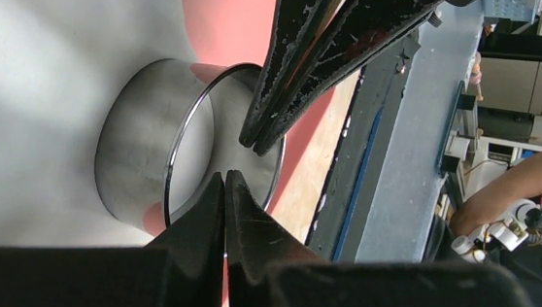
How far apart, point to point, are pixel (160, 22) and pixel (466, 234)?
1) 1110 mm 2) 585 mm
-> 1)
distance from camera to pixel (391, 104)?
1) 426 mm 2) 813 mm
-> 1)
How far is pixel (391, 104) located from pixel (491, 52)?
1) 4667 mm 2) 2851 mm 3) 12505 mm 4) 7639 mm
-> 1)
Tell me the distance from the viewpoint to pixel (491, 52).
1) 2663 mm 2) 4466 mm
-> 2)
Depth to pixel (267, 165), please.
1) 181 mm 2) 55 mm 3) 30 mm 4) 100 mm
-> 1)
